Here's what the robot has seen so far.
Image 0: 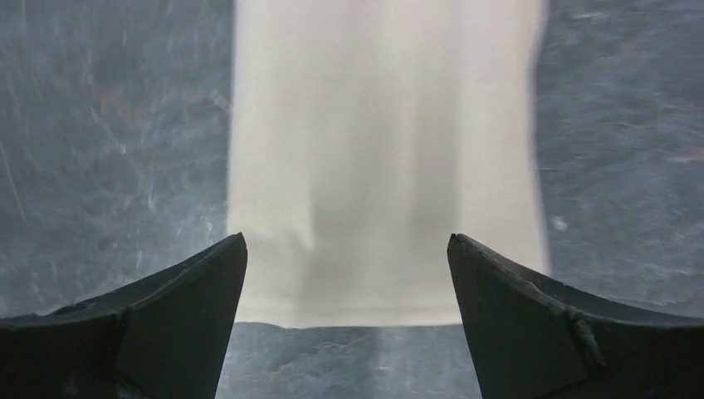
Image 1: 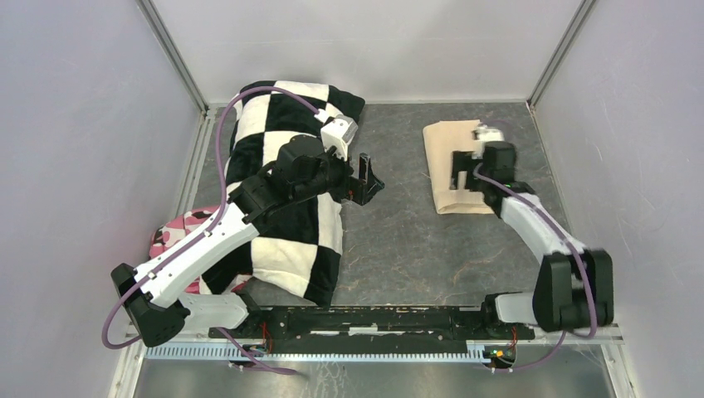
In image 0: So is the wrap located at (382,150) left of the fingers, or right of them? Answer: Right
